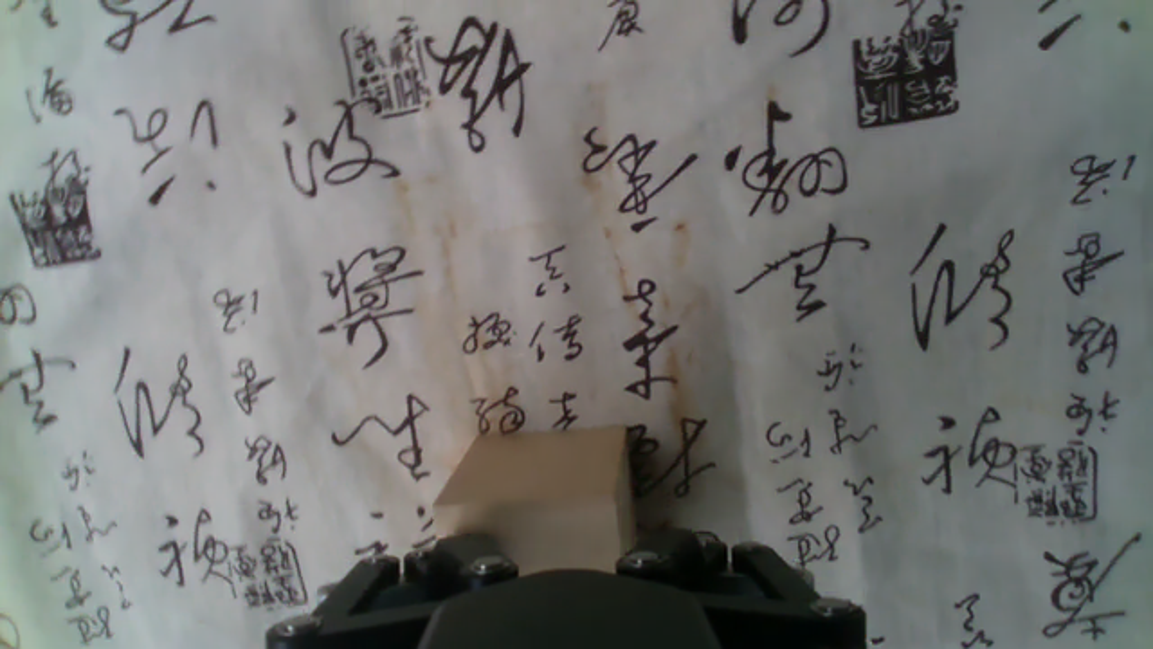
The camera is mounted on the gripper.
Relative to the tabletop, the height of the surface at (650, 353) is 0.0 centimetres.
